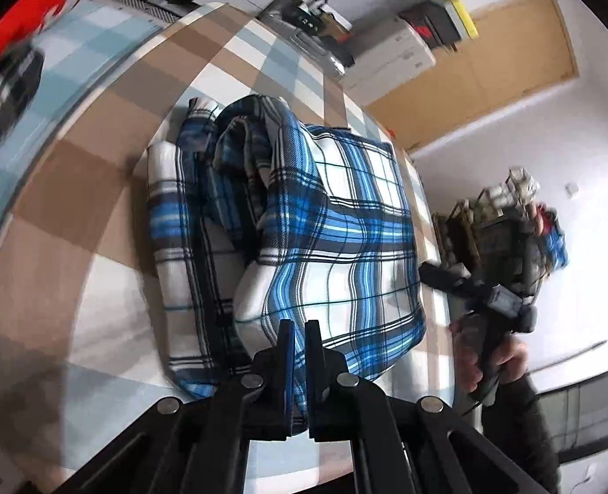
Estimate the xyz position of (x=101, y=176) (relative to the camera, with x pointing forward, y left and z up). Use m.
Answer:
(0.140, 0.135, 0.049)

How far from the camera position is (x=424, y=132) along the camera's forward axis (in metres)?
2.018

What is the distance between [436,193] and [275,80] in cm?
203.6

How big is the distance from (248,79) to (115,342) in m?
0.299

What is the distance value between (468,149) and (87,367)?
8.302 feet

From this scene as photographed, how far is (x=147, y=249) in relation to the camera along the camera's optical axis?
15.3 centimetres

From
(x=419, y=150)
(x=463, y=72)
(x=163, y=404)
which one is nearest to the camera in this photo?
(x=163, y=404)

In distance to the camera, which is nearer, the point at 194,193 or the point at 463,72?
the point at 194,193

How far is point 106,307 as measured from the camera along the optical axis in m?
0.123

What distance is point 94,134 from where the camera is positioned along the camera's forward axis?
0.454 ft

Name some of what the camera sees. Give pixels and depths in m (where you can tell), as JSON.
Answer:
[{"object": "checked tablecloth", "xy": [92, 190], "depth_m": 0.133}, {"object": "blue plaid shirt", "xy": [298, 234]}]

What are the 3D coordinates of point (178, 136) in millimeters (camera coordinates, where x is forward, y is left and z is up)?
(184, 97, 88)

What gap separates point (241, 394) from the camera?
6.8cm

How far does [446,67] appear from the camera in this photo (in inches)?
56.80

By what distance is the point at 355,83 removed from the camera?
1.261m

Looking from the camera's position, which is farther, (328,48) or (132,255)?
(328,48)

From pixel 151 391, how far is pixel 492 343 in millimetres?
303

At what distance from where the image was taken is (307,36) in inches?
34.53
